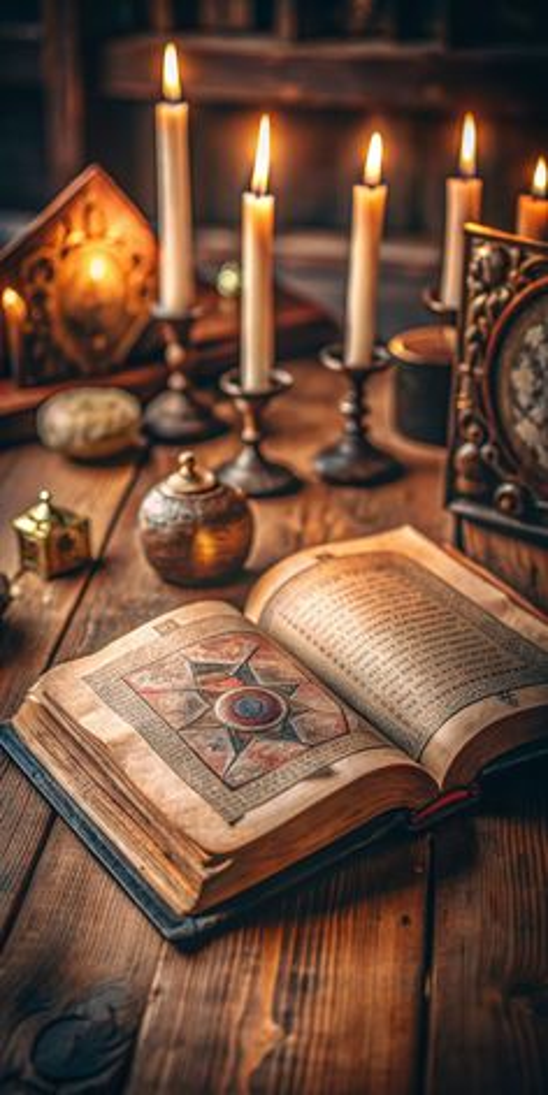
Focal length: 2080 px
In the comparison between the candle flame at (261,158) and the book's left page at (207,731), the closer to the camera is the book's left page.
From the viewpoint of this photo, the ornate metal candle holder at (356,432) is 122.3 cm away.
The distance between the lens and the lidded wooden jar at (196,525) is 106.7 cm.
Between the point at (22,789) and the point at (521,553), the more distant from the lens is the point at (521,553).
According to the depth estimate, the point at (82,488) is 121.0 cm from the camera.
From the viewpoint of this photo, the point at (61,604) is 108.0 cm away.
